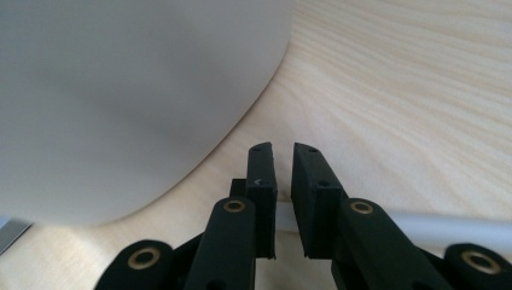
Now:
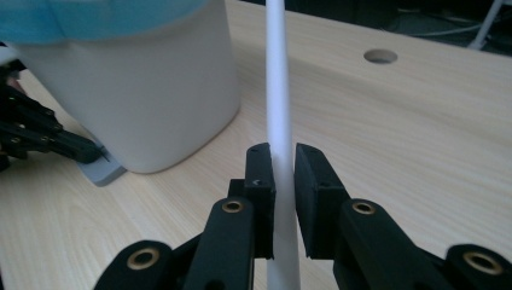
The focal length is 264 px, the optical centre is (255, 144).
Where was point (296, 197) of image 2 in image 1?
moved
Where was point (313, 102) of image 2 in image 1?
[450, 17]
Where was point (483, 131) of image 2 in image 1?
out of view
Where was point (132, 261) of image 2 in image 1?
on the gripper
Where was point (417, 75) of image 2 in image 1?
out of view
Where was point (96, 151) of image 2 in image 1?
out of view
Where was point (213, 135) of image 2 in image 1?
[244, 113]
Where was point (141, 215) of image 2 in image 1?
out of view
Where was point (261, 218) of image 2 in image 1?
on the gripper
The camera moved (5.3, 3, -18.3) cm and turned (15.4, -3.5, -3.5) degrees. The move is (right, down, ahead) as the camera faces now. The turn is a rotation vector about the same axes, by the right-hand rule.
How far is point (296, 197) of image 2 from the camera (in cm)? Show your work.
Match in image 1: it moved, so can't triangulate
Depth by eye ≈ 9.4 cm
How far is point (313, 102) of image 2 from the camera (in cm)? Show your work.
Match in image 1: (450, 17)
Lens distortion: small
Without the rotation = (450, 17) rotated by (-15.4, 3.5, 3.5) degrees = (464, 104)
Parallax in x = 464 − 313 = 151 px
Pixels from centre = 464 − 255 = 209 px
Depth = (focal length × move right − pixels from centre × move ahead) / parallax = (264 × 5.3 − 209 × (-18.3)) / 151 = (1399.2 − (-3824.7)) / 151 = 5223.9 / 151 = 34.6 cm
